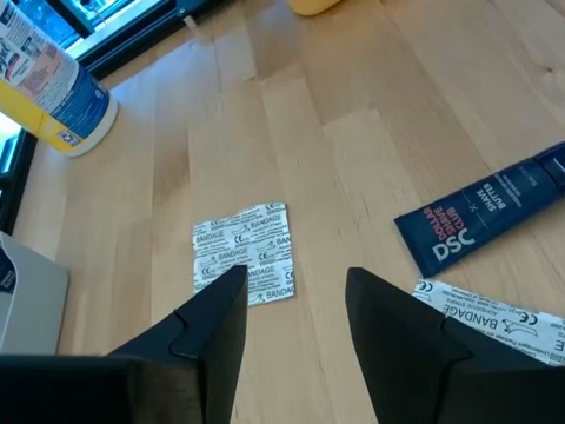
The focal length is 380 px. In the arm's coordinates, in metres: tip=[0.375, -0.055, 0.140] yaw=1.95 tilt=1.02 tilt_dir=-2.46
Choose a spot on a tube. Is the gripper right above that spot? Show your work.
Tube: pixel (452, 225)
Going straight down, the gripper lands at: (394, 377)
Gap right in the picture ≈ 0.054 m
Gap up in the picture ≈ 0.079 m
Picture right, in the arm's axes = (cos(yaw), sin(yaw)) = (cos(1.95), sin(1.95)) = (-0.370, 0.929)
Picture up, in the arm's axes = (-sin(yaw), cos(yaw)) = (-0.929, -0.370)
Move = gap right × picture right + gap up × picture up = 0.054 × (-0.370, 0.929) + 0.079 × (-0.929, -0.370) = (-0.093, 0.021) m
New position = tip + move = (0.375, -0.055) + (-0.093, 0.021) = (0.282, -0.034) m
Length of the move = √((-0.093)² + 0.021²) = 0.095 m
Lined up (within 0.02 m)? 0.095 ≥ 0.02, so no
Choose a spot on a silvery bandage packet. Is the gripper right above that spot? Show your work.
Silvery bandage packet: pixel (246, 239)
Going straight down, the gripper lands at: (394, 377)
Gap right in the picture ≈ -0.095 m
Gap up in the picture ≈ 0.114 m
Picture right, in the arm's axes = (cos(yaw), sin(yaw)) = (cos(1.95), sin(1.95)) = (-0.370, 0.929)
Picture up, in the arm's axes = (-sin(yaw), cos(yaw)) = (-0.929, -0.370)
Move = gap right × picture right + gap up × picture up = -0.095 × (-0.370, 0.929) + 0.114 × (-0.929, -0.370) = (-0.071, -0.130) m
New position = tip + move = (0.375, -0.055) + (-0.071, -0.130) = (0.304, -0.185) m
Length of the move = √((-0.071)² + (-0.130)²) = 0.148 m
Lined up (within 0.02 m)? 0.148 ≥ 0.02, so no
